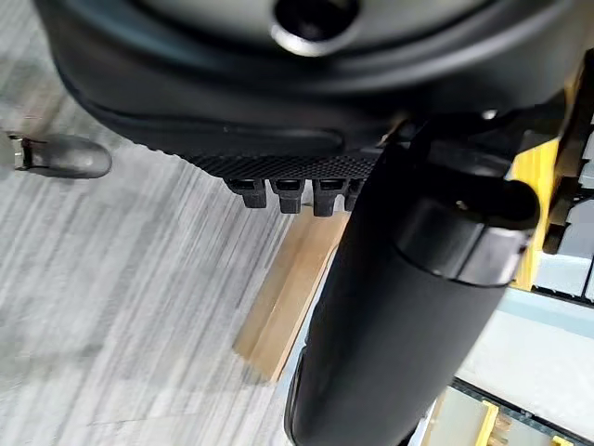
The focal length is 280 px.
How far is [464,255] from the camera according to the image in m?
0.052

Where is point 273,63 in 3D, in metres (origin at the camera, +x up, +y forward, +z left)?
(0.030, 0.048, 0.007)

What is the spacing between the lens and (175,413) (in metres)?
0.748

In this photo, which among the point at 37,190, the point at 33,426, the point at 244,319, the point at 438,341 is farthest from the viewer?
the point at 244,319

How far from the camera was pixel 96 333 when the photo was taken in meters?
0.565

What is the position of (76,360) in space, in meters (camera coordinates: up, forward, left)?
(-0.242, 0.550, 0.463)

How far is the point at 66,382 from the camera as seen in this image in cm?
54.4

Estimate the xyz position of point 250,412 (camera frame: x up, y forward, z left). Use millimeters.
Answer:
(-604, 971, 213)

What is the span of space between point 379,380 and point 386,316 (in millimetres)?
15

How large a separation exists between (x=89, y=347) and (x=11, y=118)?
0.426 meters

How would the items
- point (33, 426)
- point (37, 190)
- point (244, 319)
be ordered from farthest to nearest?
point (244, 319) > point (33, 426) > point (37, 190)

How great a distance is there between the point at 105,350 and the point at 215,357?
0.289 meters

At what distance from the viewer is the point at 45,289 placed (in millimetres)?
492

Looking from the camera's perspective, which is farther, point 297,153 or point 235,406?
point 235,406

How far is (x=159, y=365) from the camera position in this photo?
0.680m

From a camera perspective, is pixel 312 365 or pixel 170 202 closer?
pixel 312 365

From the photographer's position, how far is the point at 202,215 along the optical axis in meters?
0.675

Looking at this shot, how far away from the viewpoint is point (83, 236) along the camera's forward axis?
515 mm

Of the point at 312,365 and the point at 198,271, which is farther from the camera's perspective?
the point at 198,271

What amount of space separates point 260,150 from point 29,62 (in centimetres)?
58.6

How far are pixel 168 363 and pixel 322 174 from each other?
77.3 centimetres

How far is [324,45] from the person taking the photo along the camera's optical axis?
0.046 m

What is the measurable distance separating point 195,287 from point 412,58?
0.743 m
